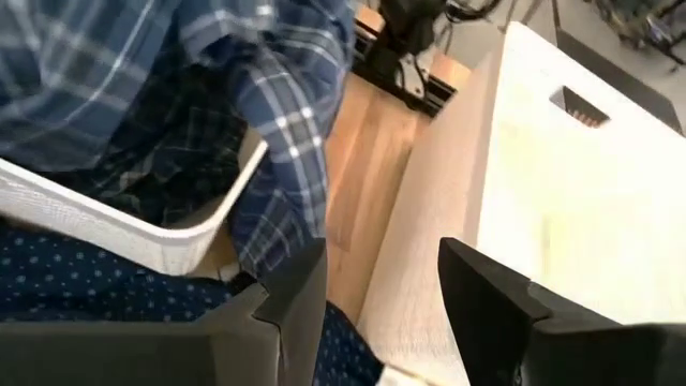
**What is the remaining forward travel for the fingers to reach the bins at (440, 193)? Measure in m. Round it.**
Approximately 0.21 m.

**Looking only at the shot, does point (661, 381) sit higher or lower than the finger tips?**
Point (661, 381) is lower in the shot.

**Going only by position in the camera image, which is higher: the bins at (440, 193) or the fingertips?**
In the camera image, the bins at (440, 193) appears higher than the fingertips.

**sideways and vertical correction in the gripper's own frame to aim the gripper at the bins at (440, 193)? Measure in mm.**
Go 75 mm right and 57 mm down.

